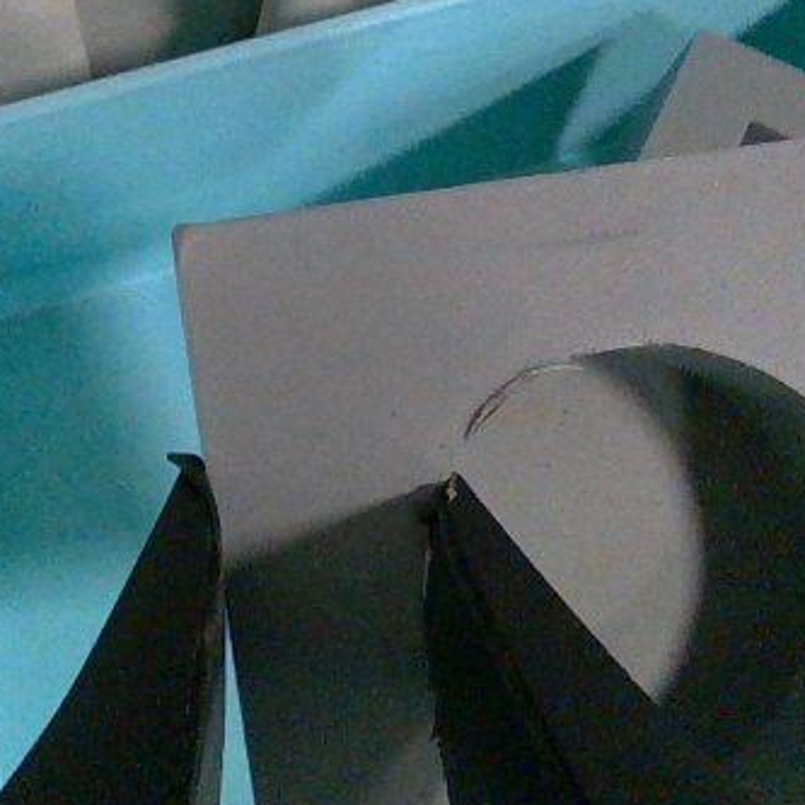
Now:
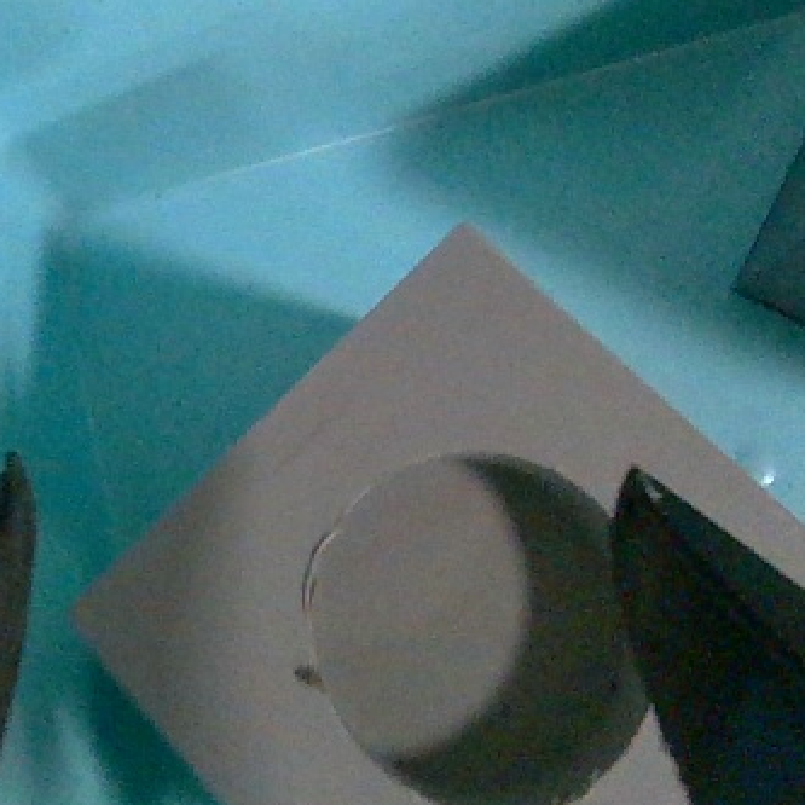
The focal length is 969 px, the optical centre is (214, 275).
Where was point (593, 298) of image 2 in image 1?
hidden
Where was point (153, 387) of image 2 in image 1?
[3, 486]
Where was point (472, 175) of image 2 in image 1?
hidden
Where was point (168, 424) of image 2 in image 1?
[15, 518]
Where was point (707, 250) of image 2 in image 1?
hidden
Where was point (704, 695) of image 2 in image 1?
on the gripper
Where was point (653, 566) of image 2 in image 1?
on the gripper
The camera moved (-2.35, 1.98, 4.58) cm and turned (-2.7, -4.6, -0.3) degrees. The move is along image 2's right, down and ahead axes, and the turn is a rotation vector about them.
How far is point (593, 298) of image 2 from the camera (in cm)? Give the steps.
Match in image 1: hidden, so can't triangulate
Depth by eye ≈ 24.1 cm
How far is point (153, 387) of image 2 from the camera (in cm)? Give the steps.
Match in image 1: (3, 486)
Lens distortion: small
Without the rotation = (3, 486) rotated by (2.7, 4.6, 0.3) degrees = (84, 435)
Disparity in x = 84 − 153 = -69 px
Pixels from centre = 84 − 214 = -130 px
Depth = (focal length × move right − pixels from centre × move ahead) ÷ disparity = (969 × (-2.35) − (-130) × 4.58) ÷ (-69) = (-2277.15 − (-595.4)) ÷ (-69) = -1681.75 ÷ (-69) = 24.4 cm
